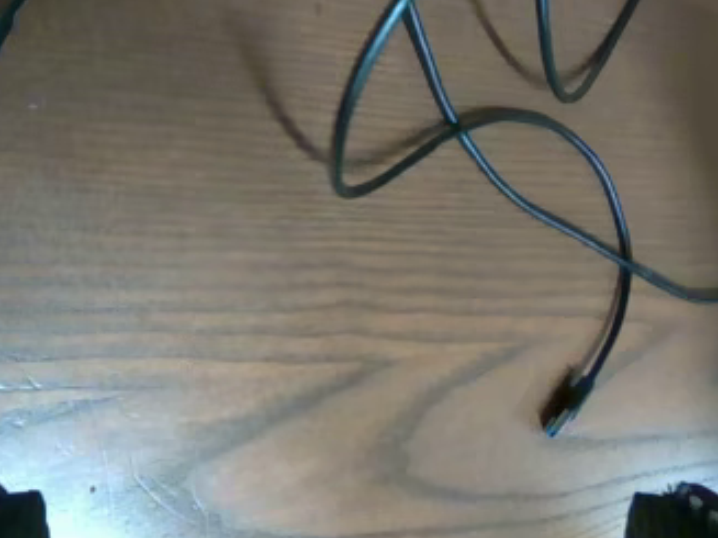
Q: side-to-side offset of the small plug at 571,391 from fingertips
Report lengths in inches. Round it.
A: right 5 in
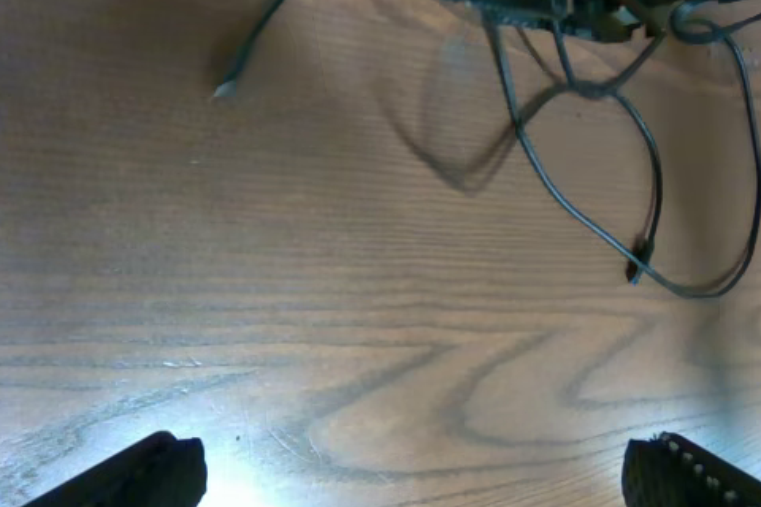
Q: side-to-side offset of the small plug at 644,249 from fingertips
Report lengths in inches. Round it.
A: right 7 in
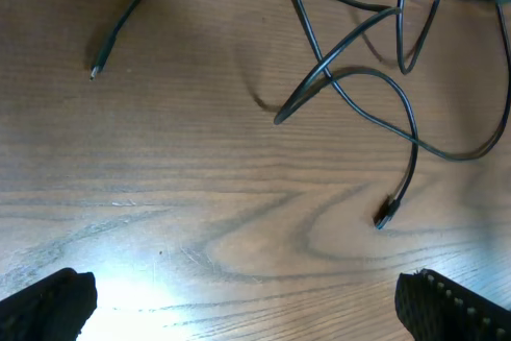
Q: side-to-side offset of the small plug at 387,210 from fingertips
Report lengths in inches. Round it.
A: right 6 in
